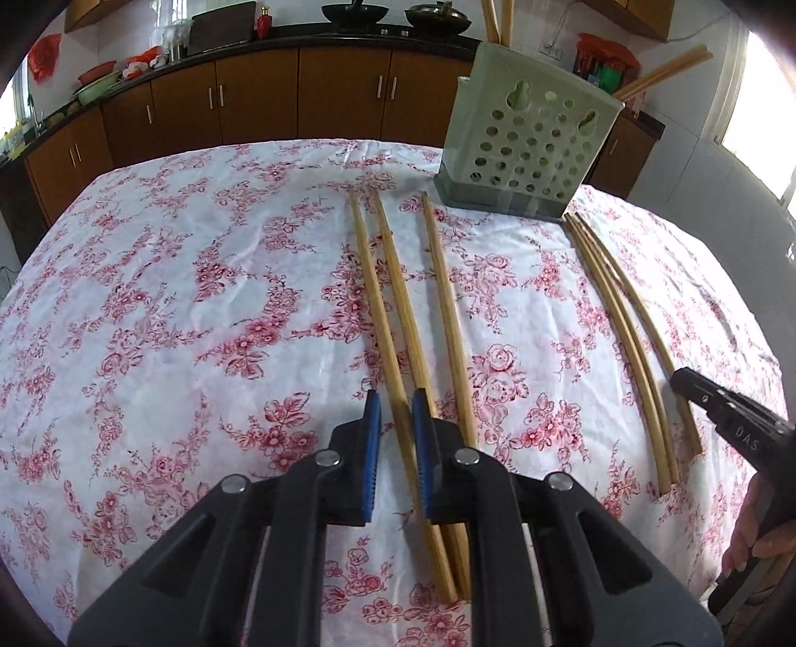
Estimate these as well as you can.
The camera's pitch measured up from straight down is 37°.
